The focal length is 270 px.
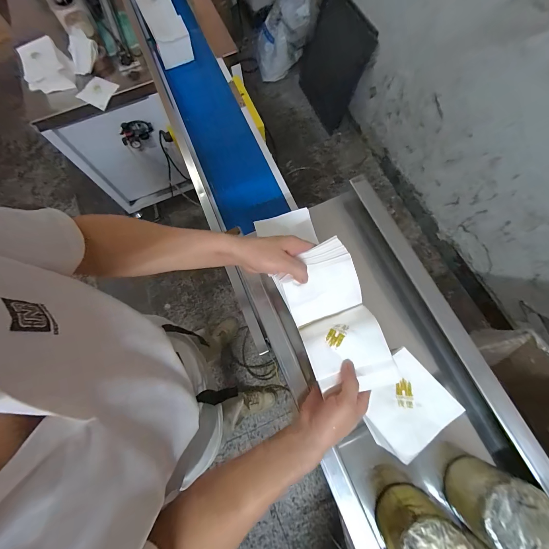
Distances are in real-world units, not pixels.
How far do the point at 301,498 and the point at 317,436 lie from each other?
47.62 inches

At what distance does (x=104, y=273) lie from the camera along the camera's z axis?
0.39m

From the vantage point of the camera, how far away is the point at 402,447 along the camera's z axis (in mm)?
384

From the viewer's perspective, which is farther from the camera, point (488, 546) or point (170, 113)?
point (170, 113)

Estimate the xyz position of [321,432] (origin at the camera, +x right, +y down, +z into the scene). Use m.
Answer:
(0.060, 0.200, 0.341)

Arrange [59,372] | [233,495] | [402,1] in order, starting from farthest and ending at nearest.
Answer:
[402,1] > [233,495] > [59,372]

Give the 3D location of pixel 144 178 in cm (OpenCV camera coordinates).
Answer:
(-68.8, -51.1, 142.7)

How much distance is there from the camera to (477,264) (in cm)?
127.7

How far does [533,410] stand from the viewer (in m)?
0.70

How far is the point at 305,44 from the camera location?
174.5cm

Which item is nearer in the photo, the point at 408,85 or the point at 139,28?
the point at 139,28

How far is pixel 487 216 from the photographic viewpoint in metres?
1.13

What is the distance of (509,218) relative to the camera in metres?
1.04

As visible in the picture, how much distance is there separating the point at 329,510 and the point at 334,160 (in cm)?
183.4

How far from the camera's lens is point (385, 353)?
382 millimetres

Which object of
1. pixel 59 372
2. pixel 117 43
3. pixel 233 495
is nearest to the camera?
pixel 59 372

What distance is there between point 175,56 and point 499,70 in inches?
44.07

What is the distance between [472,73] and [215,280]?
4.731 feet

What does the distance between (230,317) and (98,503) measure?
1272 mm

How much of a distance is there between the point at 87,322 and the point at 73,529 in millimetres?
181

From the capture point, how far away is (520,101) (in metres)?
0.87

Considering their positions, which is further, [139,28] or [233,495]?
[139,28]

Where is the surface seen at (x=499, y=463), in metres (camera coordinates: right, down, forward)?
(0.351, 0.295, 0.420)
